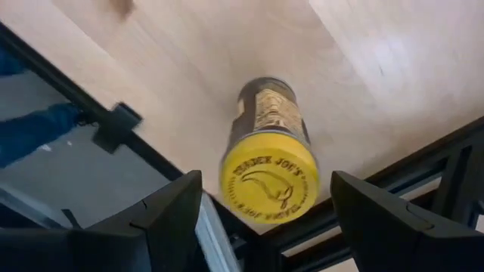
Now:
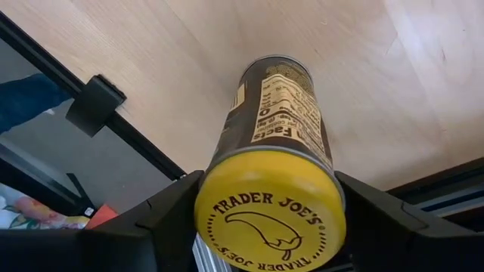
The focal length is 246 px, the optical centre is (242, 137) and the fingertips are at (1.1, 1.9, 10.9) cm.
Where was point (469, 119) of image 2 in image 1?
[410, 116]
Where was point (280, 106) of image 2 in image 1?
[271, 109]
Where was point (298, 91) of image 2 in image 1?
[282, 99]
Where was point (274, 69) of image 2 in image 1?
[264, 86]
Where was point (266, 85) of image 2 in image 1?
[259, 97]
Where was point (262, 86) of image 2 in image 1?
[256, 98]
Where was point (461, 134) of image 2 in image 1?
[407, 129]
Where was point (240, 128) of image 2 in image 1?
[244, 125]
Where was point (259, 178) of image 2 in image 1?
[262, 147]
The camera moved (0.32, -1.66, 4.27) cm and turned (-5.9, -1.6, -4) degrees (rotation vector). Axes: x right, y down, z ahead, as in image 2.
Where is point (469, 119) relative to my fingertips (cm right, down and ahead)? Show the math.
In image 1: (410, 116)
Lens distortion: small
Without the rotation = (410, 116) rotated by (5.9, 1.6, 4) degrees = (424, 102)
Disparity in x = 424 - 469 = -45 px
Pixels from centre = 424 - 242 = 182 px
Depth = (focal length * move right - pixels from centre * move ahead) / disparity = (246 * 0.32 - 182 * 4.27) / (-45) = (78.72 - 777.14) / (-45) = -698.42 / (-45) = 15.5 cm
Right of the camera ≈ 14.5 cm
Down from the camera ≈ -1.2 cm
From the fingertips = (right, down, depth) - fingertips = (14.5, -1.2, 15.5) - (1.1, 1.9, 10.9) = (13.4, -3.1, 4.6) cm
Is that point where the fingertips would close? no
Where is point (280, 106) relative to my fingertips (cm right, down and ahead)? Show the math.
In image 1: (271, 109)
Lens distortion: small
Without the rotation = (271, 109) rotated by (5.9, 1.6, 4) degrees = (281, 85)
Disparity in y = 85 - 106 = -21 px
Pixels from centre = 85 - 137 = -52 px
Depth = (focal length * move down - pixels from centre * move ahead) / disparity = (246 * (-1.66) - (-52) * 4.27) / (-21) = (-408.36 - (-222.04)) / (-21) = -186.32 / (-21) = 8.9 cm
Right of the camera = (x - centre x) * depth / focal length = (280 - 242) * 8.9 / 246 = 1.4 cm
Down from the camera = (y - centre y) * depth / focal length = (106 - 137) * 8.9 / 246 = -1.1 cm
From the fingertips = (right, down, depth) - fingertips = (1.4, -1.1, 8.9) - (1.1, 1.9, 10.9) = (0.3, -3.0, -2.0) cm
Is that point where the fingertips would close? no
